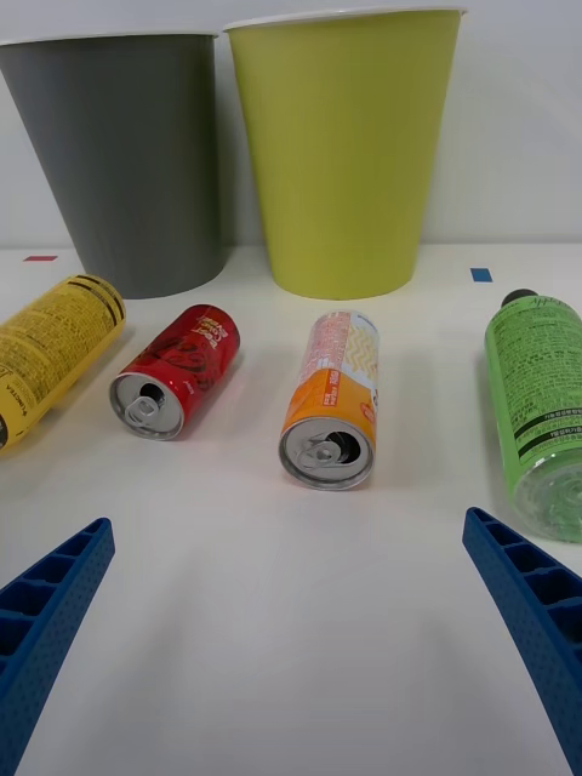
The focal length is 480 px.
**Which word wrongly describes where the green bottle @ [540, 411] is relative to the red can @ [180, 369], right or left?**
left

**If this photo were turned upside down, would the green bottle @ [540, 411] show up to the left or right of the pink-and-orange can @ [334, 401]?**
left

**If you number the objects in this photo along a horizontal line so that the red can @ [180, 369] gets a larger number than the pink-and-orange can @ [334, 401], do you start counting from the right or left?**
right

